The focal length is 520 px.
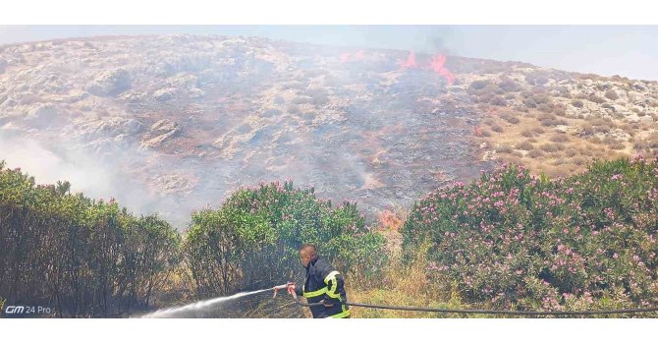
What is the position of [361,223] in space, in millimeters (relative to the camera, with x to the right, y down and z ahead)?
(627, 983, 9836)

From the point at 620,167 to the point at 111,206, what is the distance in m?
9.19

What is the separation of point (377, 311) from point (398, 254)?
2041 mm

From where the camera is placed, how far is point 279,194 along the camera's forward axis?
31.4 ft

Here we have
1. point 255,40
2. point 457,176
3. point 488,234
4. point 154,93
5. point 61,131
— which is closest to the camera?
point 488,234

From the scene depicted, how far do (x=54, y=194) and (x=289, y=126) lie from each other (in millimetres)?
15608

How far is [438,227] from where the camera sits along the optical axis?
31.3ft

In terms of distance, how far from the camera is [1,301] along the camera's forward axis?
25.3 ft

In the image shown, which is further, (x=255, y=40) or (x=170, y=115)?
(x=255, y=40)

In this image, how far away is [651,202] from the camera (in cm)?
877

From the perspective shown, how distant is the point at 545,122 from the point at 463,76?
10537 mm

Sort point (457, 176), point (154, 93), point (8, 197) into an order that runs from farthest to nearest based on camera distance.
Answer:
point (154, 93), point (457, 176), point (8, 197)

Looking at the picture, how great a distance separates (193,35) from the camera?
123 ft

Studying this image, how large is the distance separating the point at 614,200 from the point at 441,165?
9.92 m

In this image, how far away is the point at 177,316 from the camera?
27.9ft

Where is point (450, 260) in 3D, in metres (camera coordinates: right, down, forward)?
(2.10, 1.54, 8.91)

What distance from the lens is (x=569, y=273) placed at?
8.12 m

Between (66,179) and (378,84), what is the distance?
17.9 metres

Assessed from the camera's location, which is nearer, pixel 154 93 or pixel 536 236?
pixel 536 236

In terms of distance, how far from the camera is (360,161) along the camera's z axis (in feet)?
66.5

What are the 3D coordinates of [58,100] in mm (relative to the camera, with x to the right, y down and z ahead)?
(-13008, -3423, 24797)

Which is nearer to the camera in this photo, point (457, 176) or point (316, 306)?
point (316, 306)

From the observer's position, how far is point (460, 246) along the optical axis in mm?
8992
